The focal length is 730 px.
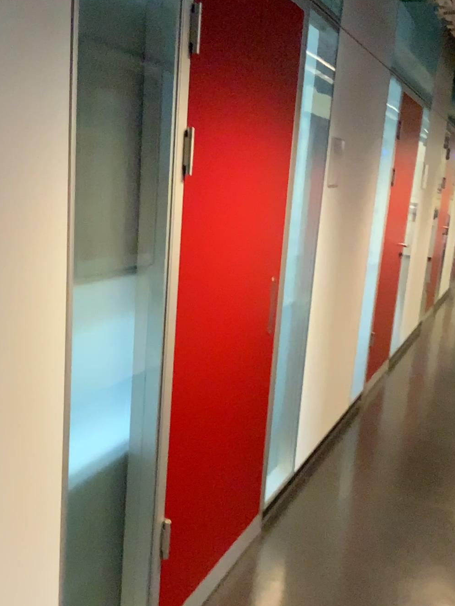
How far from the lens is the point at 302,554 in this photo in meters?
2.98

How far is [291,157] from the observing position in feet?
9.53

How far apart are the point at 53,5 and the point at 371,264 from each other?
11.7 ft

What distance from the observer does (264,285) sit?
280cm

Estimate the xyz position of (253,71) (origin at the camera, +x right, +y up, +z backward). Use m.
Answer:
(0.09, 0.74, -2.39)

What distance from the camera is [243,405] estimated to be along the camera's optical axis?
2750 mm

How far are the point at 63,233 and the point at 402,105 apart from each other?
389 centimetres

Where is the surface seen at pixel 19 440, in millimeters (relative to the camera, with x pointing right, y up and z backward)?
(-412, -272, -1453)

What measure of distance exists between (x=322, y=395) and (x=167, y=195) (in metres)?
2.29

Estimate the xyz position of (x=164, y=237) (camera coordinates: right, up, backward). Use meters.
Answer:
(-0.17, 0.17, -1.96)

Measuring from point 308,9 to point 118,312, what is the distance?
1498 mm

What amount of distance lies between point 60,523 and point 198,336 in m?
0.79

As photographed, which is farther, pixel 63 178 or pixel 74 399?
pixel 74 399

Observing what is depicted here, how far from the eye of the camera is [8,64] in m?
1.29

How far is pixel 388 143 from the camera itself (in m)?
4.67

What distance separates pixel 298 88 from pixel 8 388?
1933 mm

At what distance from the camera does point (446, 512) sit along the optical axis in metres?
3.44

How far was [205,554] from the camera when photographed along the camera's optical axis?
256cm

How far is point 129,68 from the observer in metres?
1.89
